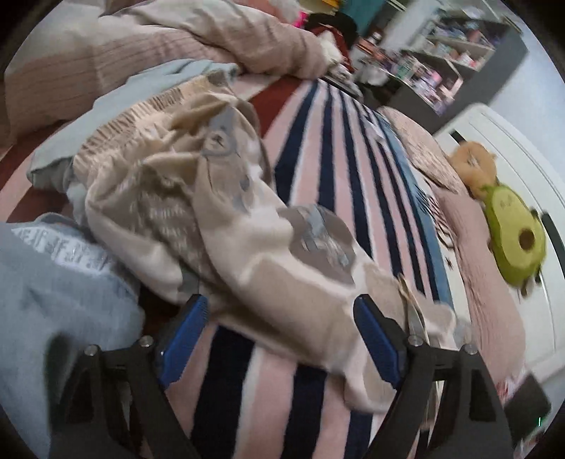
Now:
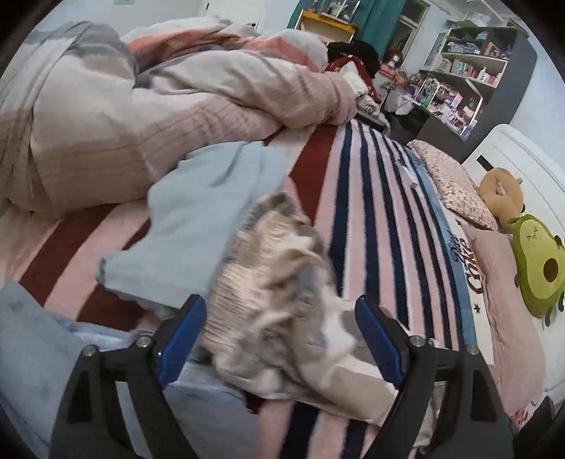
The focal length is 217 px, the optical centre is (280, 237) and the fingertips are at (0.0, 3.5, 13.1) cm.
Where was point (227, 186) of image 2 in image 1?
[168, 75]
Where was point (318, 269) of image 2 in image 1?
[244, 132]
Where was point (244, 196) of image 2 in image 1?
[178, 79]
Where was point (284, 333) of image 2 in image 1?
[186, 189]
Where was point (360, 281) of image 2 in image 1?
[311, 198]
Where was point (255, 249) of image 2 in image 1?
[173, 102]
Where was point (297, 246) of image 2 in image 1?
[215, 95]
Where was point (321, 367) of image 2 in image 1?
[235, 238]
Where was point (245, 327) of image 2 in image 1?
[131, 157]
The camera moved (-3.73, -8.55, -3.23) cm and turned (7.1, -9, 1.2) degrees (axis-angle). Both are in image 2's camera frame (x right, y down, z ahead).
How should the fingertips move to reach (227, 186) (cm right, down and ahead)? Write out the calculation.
Same point in image 1: (168, 75)
Lens distortion: too large to triangulate
Estimated depth ≈ 21.8 cm
Right of the camera ≈ -5.5 cm
Down from the camera ≈ -5.3 cm
From the fingertips = (right, down, depth) − fingertips = (-5.5, -5.3, 21.8) − (0.0, 3.5, 13.1) = (-5.5, -8.8, 8.7) cm
Between the fingers? no
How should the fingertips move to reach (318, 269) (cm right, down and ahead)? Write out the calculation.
Same point in image 1: (244, 132)
Lens distortion: too large to triangulate
Estimated depth ≈ 17.2 cm
Right of the camera = (x − centre x) × depth ÷ focal length = (318 − 280) × 17.2 ÷ 217 = 3.0 cm
Down from the camera = (y − centre y) × depth ÷ focal length = (269 − 237) × 17.2 ÷ 217 = 2.5 cm
From the fingertips = (right, down, depth) − fingertips = (3.0, 2.5, 17.2) − (0.0, 3.5, 13.1) = (3.0, -1.0, 4.1) cm
Between the fingers? no
